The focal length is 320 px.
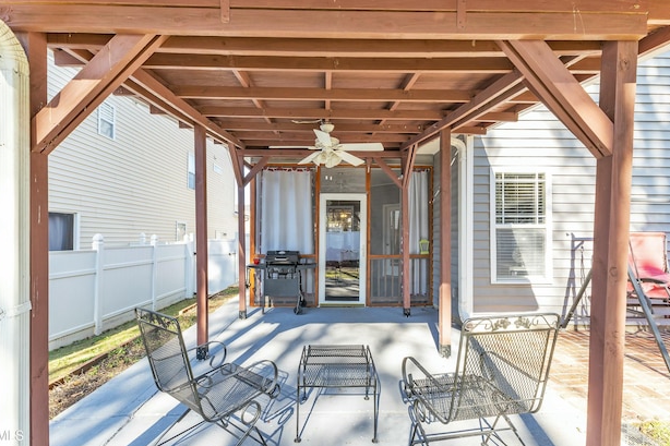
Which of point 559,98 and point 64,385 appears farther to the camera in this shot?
point 64,385

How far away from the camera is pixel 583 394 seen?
2852mm

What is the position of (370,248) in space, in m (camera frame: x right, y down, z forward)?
(0.67, 0.47, 6.02)

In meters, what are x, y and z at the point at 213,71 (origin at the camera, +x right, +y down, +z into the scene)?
(-1.04, -1.30, 2.75)

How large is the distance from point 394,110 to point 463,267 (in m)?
2.51

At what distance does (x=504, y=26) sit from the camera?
72.8 inches

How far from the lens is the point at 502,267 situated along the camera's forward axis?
4.68 metres

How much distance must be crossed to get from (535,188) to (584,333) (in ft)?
7.19

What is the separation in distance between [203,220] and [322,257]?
285 centimetres

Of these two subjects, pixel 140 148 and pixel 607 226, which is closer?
pixel 607 226

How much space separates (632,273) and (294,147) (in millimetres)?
4719

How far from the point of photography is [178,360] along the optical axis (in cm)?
225

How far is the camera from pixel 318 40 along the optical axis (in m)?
2.12

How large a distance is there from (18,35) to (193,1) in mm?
998

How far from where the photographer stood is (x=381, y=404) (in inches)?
106

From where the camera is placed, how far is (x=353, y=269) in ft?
19.9

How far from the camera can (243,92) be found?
300 cm

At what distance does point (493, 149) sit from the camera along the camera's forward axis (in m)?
4.69

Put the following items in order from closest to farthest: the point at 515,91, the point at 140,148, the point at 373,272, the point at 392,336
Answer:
the point at 515,91, the point at 392,336, the point at 373,272, the point at 140,148

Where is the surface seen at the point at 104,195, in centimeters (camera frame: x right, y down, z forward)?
(-508, -60, 706)

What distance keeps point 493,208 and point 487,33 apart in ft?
10.8

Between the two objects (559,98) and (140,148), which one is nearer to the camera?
(559,98)

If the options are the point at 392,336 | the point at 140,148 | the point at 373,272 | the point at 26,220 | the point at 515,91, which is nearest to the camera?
the point at 26,220
